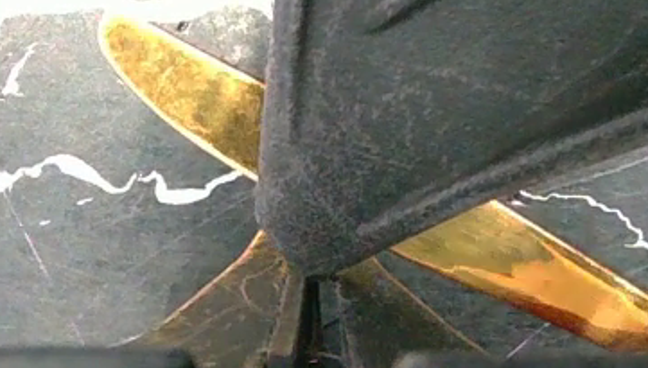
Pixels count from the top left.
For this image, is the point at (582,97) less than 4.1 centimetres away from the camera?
No.
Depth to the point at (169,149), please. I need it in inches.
5.9 inches.
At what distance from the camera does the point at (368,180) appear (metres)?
0.087 metres.
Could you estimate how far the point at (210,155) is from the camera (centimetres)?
15.0 centimetres.
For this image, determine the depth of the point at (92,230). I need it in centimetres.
15.5 centimetres.
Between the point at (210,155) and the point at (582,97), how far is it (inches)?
3.5 inches.
